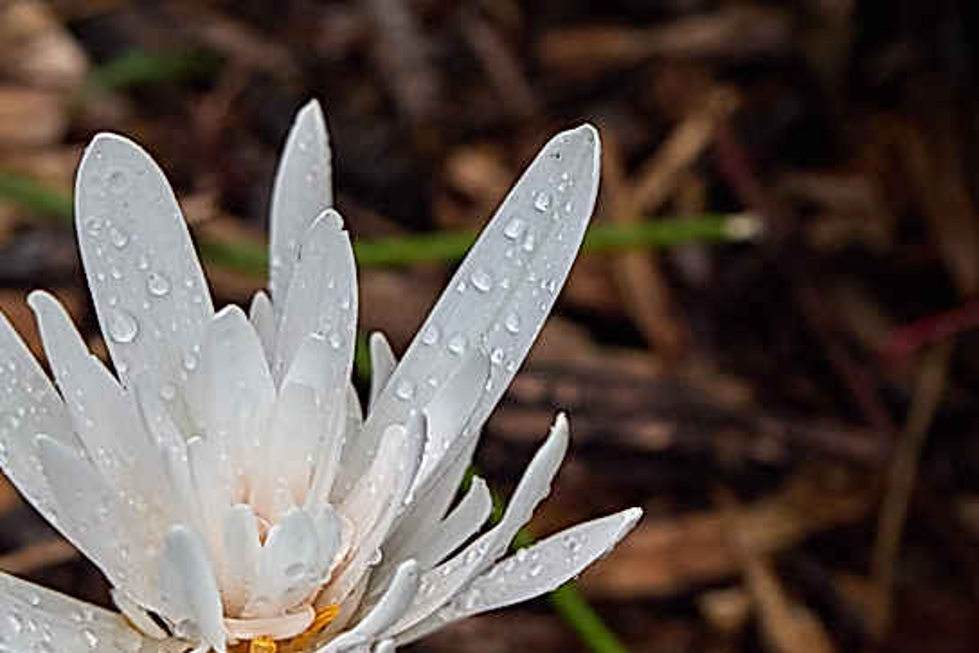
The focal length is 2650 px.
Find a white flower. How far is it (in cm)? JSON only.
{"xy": [245, 443], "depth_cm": 22.6}
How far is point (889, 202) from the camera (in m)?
0.393
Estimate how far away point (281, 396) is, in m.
0.223
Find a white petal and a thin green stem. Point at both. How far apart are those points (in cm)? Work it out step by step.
White petal: pixel (495, 290), depth ≈ 23.0 cm
Thin green stem: pixel (366, 252), depth ≈ 31.9 cm
Gap across the image ≈ 1.5 cm
Depth gap = 31.9 - 23.0 = 8.9 cm
Total distance = sqrt(gap across the image^2 + depth gap^2) = sqrt(1.5^2 + 8.9^2) = 9.0 cm
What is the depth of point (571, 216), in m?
0.227
